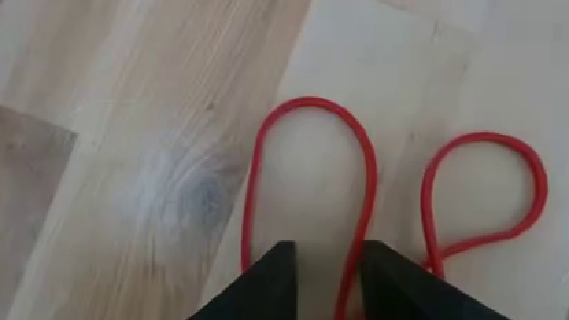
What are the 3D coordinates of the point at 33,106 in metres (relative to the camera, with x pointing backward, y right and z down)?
(-0.111, -0.062, -0.013)

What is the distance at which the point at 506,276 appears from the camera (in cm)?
10.6

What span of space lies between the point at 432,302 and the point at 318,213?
0.041 metres

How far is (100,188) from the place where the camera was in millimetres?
108

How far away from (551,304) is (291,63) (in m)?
0.087

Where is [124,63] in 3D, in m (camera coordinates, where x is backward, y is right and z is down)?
(-0.112, -0.040, -0.024)

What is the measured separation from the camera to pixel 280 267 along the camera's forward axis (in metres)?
0.088

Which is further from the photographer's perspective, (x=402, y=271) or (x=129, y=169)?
(x=129, y=169)

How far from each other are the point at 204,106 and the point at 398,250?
0.194ft

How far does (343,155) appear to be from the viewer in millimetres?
109

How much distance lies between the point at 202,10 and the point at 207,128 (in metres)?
0.030

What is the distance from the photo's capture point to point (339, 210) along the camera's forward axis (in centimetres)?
10.8

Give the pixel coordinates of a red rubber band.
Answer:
(313, 100)

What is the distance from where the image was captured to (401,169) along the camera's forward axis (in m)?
0.109

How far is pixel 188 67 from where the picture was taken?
0.369ft

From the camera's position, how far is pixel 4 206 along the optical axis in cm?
10.8

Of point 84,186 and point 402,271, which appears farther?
point 84,186
